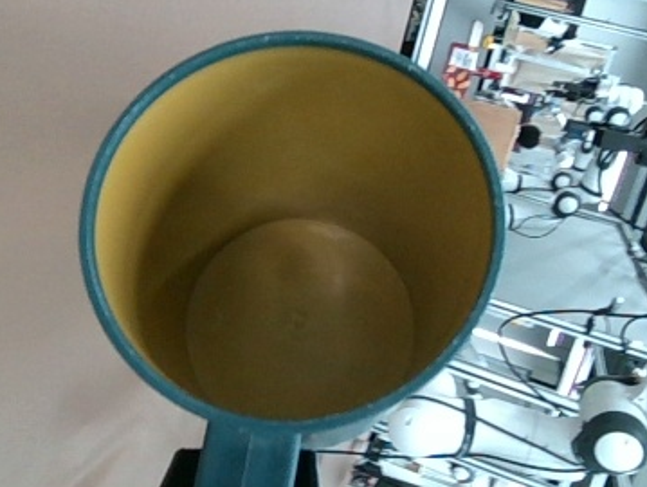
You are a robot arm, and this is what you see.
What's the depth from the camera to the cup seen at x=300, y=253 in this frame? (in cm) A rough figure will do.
roughly 19 cm

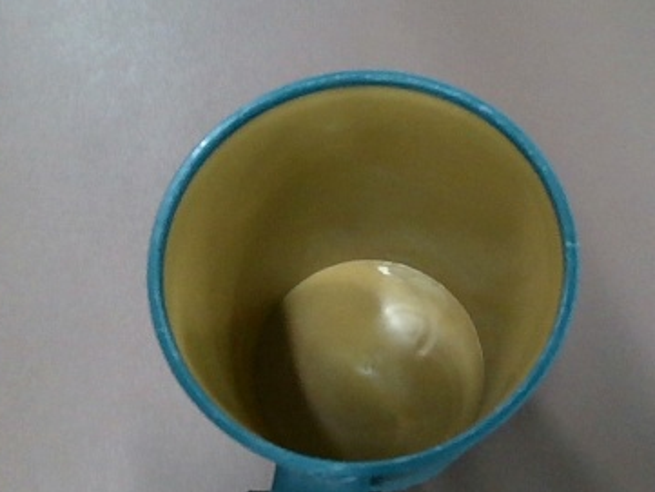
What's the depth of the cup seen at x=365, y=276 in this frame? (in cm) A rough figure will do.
roughly 22 cm

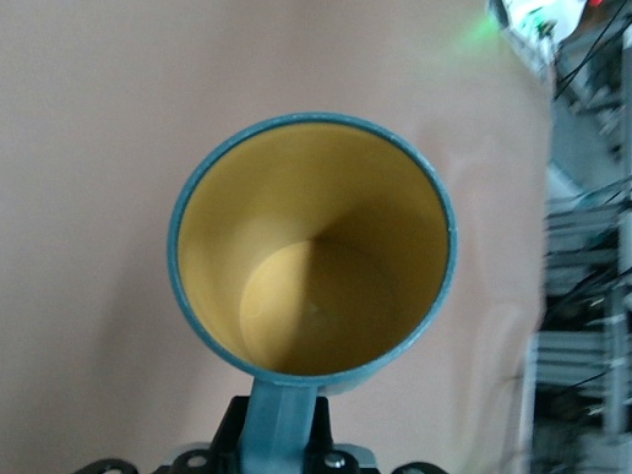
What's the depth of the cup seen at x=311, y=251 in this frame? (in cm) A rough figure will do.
roughly 19 cm

